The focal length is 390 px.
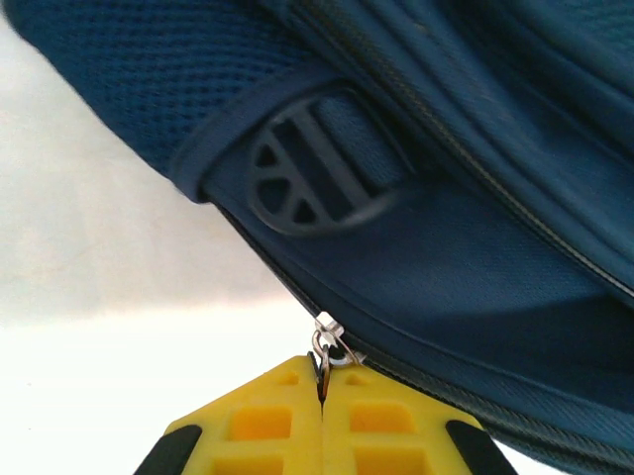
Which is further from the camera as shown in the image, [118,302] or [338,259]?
[118,302]

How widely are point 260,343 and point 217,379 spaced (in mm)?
21

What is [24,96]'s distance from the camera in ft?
0.465

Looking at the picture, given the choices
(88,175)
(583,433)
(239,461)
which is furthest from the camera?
(88,175)

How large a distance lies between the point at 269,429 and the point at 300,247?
0.041 metres

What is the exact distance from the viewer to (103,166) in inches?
5.68

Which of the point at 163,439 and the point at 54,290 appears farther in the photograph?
the point at 54,290

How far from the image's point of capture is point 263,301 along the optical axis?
149 mm

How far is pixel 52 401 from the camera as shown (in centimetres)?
14.6

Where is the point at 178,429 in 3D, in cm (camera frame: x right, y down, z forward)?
(-2.2, 3.1, 6.2)

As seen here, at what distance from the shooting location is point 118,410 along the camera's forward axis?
14.8cm

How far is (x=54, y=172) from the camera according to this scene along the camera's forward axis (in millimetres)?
143

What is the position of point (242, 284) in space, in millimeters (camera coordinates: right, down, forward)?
(-29, 18, 149)

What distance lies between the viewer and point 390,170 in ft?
0.312

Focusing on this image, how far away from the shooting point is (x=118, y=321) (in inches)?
5.77

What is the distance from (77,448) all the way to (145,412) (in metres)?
0.029

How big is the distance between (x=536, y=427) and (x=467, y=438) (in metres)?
0.038
